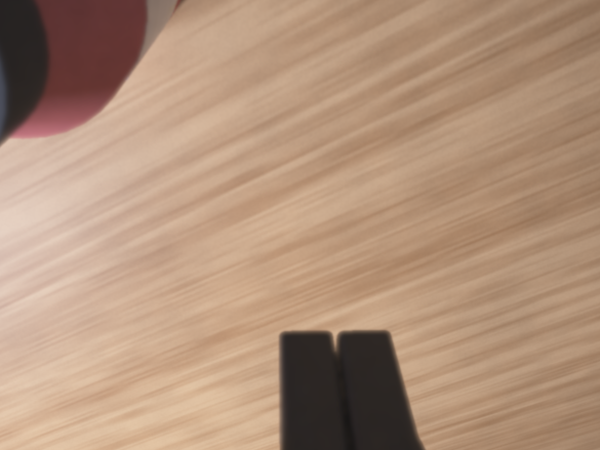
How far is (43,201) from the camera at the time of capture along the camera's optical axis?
16.9 cm

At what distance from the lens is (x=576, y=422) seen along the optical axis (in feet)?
0.871

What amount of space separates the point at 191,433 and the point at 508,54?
0.719 feet

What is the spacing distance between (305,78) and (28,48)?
0.108 m

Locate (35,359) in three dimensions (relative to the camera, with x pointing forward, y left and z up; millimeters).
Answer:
(211, 116, -59)

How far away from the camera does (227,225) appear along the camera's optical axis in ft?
0.591

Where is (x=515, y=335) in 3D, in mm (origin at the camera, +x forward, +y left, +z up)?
(225, -96, -50)

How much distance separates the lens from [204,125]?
15.8 centimetres

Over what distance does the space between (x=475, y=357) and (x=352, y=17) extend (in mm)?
163

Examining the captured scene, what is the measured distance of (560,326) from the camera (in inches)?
8.80

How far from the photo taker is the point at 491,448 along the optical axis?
0.274 meters

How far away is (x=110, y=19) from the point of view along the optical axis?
69 mm

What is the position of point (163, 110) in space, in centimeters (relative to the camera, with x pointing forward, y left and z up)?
(15.4, 4.4, 3.7)

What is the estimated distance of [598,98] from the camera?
0.165 meters

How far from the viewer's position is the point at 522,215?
7.41 inches

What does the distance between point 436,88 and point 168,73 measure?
84mm

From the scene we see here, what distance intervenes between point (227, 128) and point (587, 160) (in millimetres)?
126
